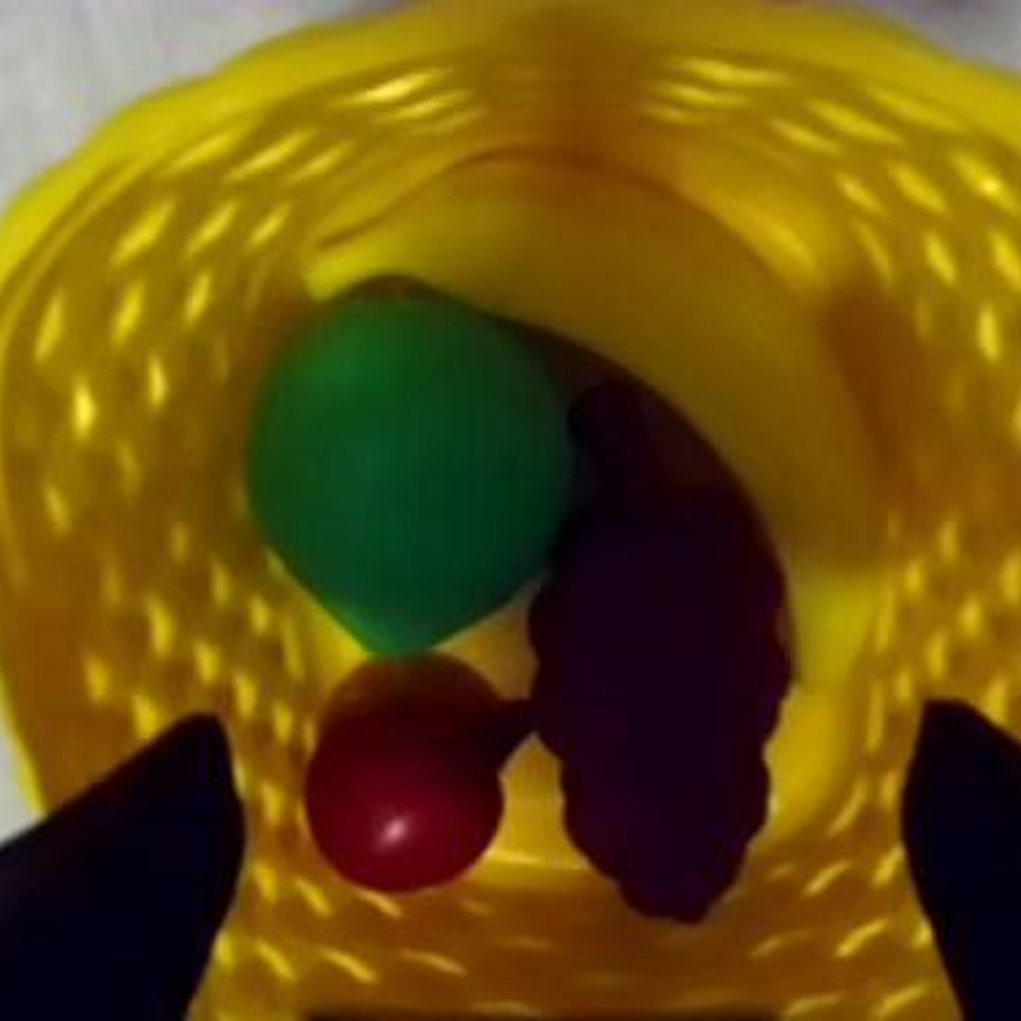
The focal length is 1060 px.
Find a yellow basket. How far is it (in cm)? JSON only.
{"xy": [712, 183], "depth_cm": 19.8}
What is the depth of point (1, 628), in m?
0.13
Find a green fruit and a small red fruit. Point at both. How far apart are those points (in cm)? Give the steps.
Green fruit: pixel (408, 449), depth: about 16.7 cm
Small red fruit: pixel (422, 731), depth: about 22.4 cm
Difference across the image: about 5.8 cm
Depth difference = 22.4 - 16.7 = 5.7 cm
Distance = sqrt(difference across the image^2 + depth difference^2) = sqrt(5.8^2 + 5.7^2) = 8.1 cm
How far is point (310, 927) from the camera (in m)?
0.22
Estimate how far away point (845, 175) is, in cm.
18.9
